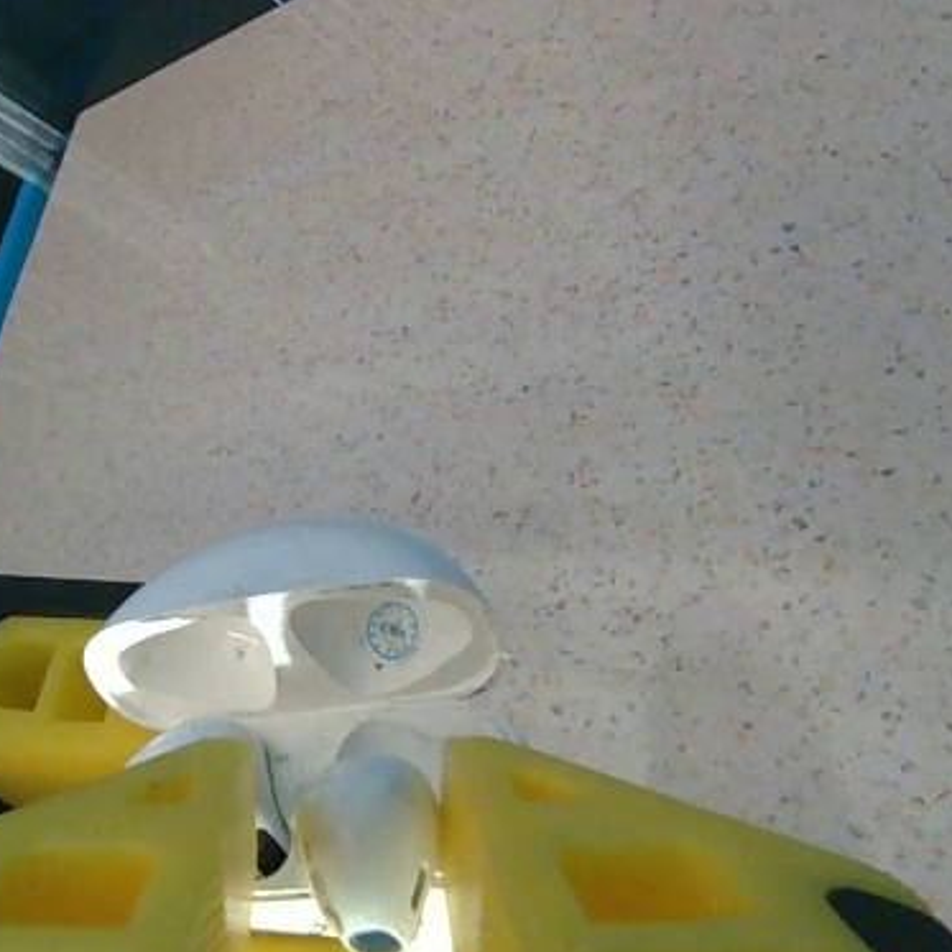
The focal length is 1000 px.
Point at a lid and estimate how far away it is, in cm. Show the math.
Pixel: (304, 616)
Edge pixels: (90, 641), (480, 597)
Apparent span = √((480 - 90)² + (641 - 597)²) = 392 px
Actual span ≈ 4.3 cm
Depth = focal length · actual span / apparent span = 1000 · 4.3 / 392 = 11.0 cm
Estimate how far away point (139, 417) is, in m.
0.587
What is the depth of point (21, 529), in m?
0.635
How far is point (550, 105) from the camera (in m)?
0.446
